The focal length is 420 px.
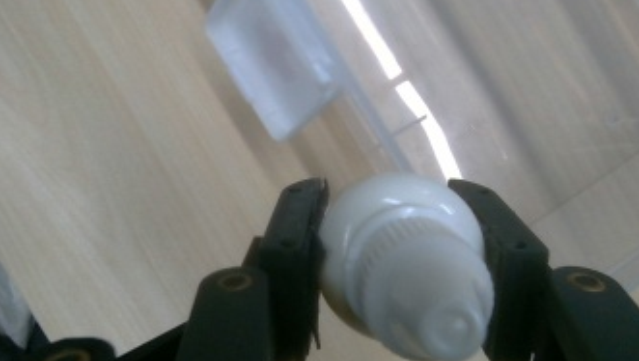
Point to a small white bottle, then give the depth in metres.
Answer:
(404, 267), 0.066 metres

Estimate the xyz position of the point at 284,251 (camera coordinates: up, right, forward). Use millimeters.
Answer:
(-13, -6, 75)

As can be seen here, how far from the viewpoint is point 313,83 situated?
0.550 ft

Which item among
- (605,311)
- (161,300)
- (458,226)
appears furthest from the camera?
(161,300)

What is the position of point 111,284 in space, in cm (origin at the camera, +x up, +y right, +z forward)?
(-6.2, -12.3, 25.5)

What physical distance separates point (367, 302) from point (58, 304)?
0.252m

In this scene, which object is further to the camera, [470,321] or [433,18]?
[433,18]

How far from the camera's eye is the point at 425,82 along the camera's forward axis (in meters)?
0.256

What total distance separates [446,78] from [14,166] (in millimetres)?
264

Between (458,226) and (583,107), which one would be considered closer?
(458,226)

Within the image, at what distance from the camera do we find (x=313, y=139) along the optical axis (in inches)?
10.08

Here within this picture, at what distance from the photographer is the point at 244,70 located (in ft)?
0.659

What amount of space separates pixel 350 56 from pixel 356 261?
0.665 feet

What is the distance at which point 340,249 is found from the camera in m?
0.080

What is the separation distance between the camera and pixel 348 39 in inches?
10.08

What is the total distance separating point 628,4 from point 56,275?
0.390 m

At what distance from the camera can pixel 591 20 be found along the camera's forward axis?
10.06 inches

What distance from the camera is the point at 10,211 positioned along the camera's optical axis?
256 millimetres
